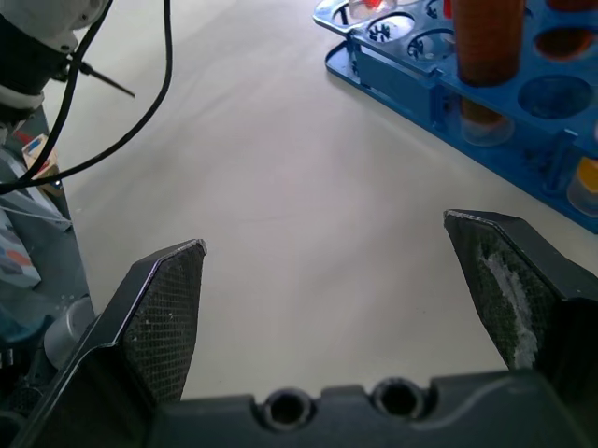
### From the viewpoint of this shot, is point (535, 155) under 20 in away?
yes

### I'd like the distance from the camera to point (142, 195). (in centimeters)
Looks like 27.5 cm.

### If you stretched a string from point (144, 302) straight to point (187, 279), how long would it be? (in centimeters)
Roughly 2.2 cm in a straight line.

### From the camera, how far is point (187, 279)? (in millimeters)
The depth is 90 mm.

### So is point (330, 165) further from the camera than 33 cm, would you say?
no

